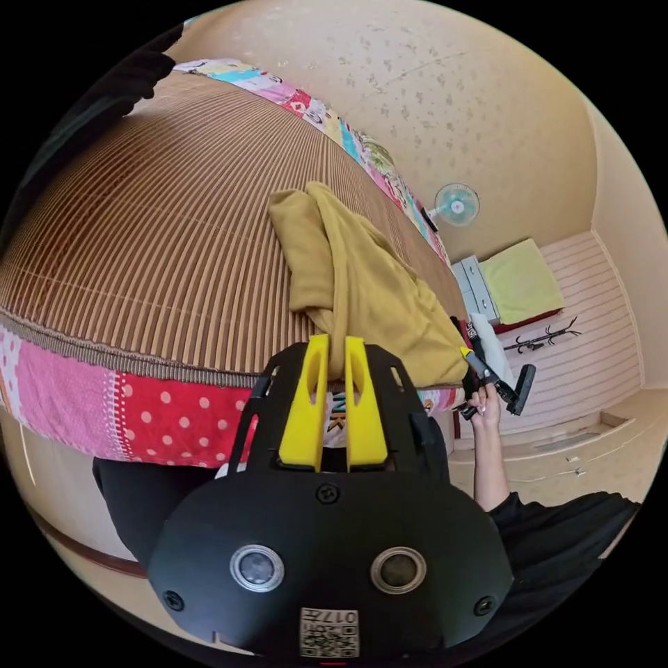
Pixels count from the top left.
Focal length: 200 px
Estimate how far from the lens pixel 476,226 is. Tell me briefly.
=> Pixel 476,226 sits about 204.6 centimetres away.
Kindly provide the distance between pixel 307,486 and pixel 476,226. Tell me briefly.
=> They're about 321.5 centimetres apart.
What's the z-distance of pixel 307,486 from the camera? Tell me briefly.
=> It's roughly 4.8 centimetres from the lens.
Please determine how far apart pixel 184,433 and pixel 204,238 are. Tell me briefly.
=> My estimate is 21.8 centimetres.
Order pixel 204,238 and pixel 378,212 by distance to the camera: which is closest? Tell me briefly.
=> pixel 204,238
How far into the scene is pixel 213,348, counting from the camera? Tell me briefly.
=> 17.2 centimetres.
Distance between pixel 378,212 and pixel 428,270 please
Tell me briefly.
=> It comes to 46.5 centimetres.
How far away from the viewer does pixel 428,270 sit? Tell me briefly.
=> I'd say 99.3 centimetres.
